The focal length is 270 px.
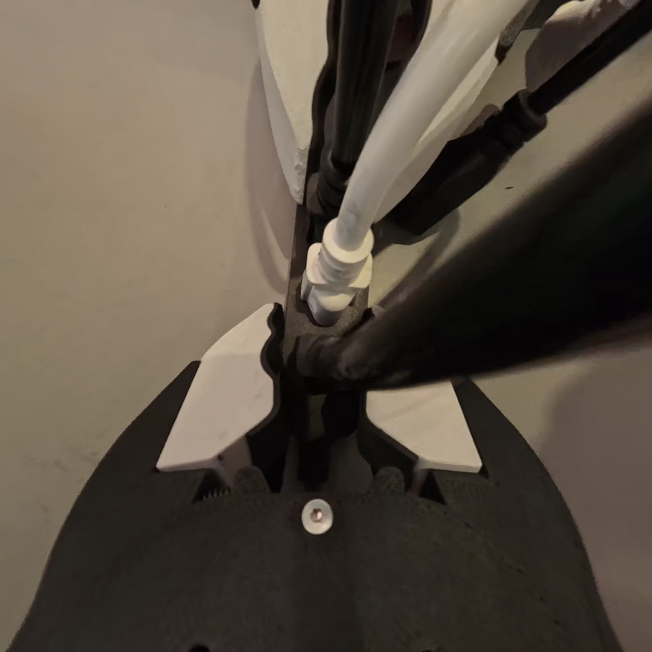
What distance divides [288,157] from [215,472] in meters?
0.10

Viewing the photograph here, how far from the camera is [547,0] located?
0.17 metres

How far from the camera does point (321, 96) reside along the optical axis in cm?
9.0

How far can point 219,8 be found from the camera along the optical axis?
0.528 feet

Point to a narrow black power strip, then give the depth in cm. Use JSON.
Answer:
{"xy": [295, 282], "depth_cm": 12.7}

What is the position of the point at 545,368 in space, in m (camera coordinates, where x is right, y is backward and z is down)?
(0.125, -0.155, 0.024)

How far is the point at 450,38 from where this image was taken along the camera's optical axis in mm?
41

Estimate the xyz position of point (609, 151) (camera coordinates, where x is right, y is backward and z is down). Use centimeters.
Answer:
(3.0, -2.9, -1.9)

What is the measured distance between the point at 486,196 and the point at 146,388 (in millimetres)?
220

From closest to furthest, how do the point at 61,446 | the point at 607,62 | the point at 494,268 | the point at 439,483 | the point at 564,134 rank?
the point at 494,268, the point at 439,483, the point at 607,62, the point at 61,446, the point at 564,134

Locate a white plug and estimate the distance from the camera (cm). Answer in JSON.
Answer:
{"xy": [335, 275], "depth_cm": 8.7}

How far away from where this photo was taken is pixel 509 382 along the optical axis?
15.4cm

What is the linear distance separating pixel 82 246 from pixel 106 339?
0.05 meters

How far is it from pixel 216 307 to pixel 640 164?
152 millimetres

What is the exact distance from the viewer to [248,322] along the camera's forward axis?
0.368 ft

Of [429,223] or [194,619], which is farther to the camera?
[429,223]

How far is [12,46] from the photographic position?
0.15m

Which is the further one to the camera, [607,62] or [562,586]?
[607,62]

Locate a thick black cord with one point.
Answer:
(494,300)

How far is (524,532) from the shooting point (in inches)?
2.01
